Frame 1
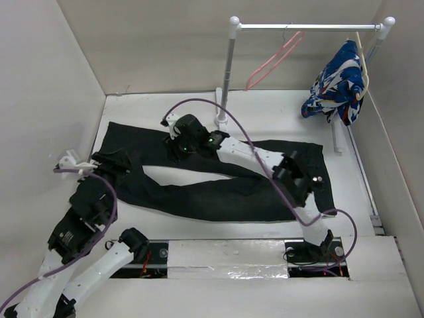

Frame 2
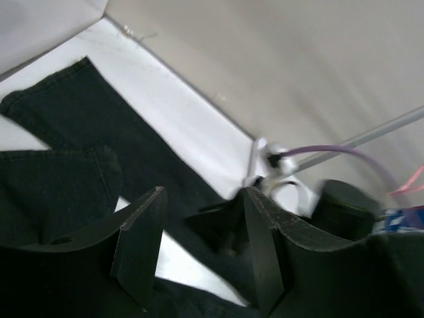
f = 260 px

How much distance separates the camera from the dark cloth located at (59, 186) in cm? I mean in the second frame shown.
About 39.9 cm.
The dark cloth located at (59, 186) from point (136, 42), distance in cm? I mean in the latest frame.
About 44.0 cm.
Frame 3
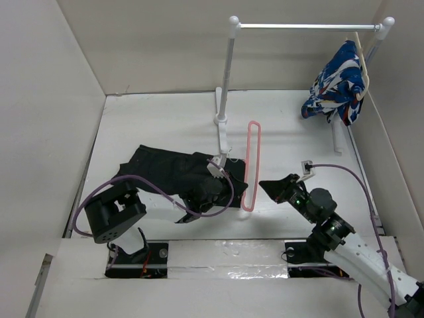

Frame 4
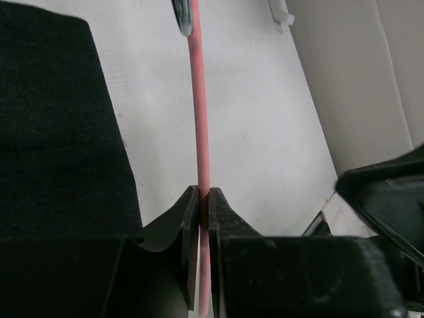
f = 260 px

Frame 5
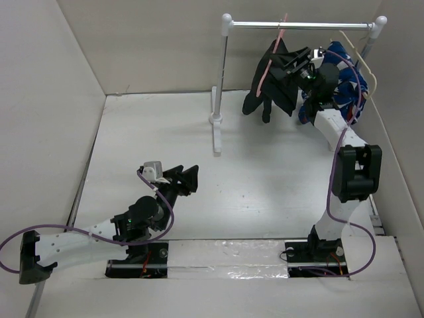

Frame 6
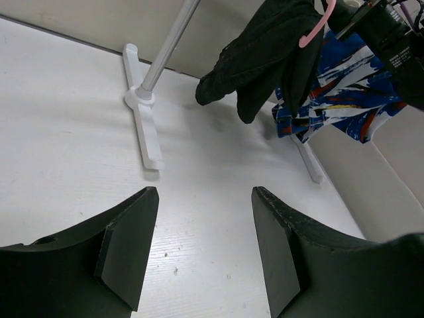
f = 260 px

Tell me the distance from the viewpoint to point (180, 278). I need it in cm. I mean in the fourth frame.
About 6.8 cm.
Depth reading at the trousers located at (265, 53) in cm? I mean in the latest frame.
About 43.8 cm.
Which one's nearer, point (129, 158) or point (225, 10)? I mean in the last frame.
Point (129, 158).
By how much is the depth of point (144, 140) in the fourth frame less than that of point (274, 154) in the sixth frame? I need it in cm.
48.0 cm.
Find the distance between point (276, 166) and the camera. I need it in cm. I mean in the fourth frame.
About 39.4 cm.
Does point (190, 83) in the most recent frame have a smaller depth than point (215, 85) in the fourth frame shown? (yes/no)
No.
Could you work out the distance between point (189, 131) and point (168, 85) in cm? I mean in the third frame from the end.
About 5.4 cm.
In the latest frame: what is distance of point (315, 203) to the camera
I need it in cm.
About 67.2 cm.
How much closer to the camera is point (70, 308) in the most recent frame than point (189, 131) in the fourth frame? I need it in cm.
21.4 cm.
